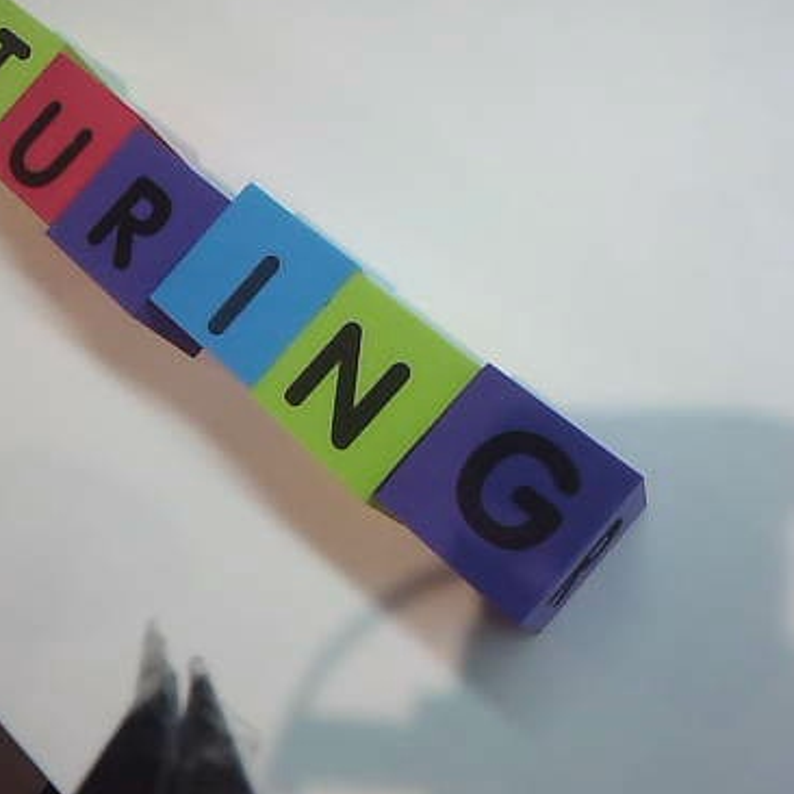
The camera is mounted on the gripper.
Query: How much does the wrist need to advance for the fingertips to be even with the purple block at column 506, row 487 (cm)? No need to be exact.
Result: Still 14 cm.
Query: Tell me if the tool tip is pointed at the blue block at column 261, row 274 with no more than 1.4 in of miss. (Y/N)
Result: N
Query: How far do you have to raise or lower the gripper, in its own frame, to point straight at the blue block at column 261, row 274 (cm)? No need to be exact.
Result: Go 7 cm down.
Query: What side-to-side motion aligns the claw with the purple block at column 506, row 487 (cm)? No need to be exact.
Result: My estimate is 7 cm right.
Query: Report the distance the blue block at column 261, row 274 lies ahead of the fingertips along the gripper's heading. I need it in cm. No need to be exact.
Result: 21 cm ahead.
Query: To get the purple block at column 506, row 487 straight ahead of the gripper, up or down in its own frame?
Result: Move the gripper down.
